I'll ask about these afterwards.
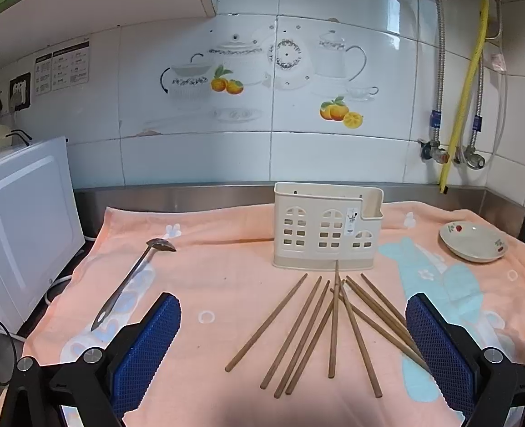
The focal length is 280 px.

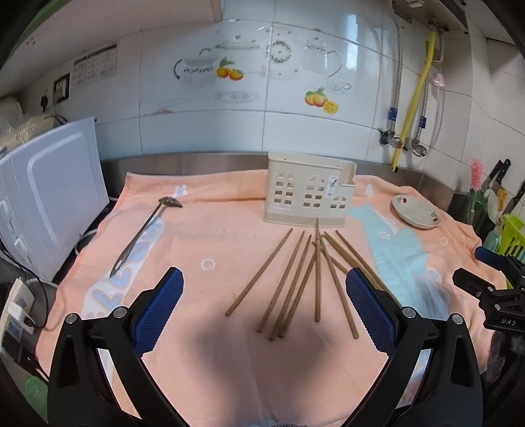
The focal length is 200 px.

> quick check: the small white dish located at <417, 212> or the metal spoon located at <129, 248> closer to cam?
the metal spoon
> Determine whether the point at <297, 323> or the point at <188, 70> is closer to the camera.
the point at <297, 323>
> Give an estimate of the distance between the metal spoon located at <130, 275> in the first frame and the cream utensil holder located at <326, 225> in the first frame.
~34.6 cm
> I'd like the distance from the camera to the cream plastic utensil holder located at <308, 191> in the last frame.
~39.9 cm
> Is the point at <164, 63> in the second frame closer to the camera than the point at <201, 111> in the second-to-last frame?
yes
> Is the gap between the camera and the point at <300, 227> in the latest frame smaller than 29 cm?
no
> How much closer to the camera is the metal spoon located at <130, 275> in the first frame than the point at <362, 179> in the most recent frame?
12.6 cm
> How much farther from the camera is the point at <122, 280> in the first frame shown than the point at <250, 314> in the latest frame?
17.4 cm
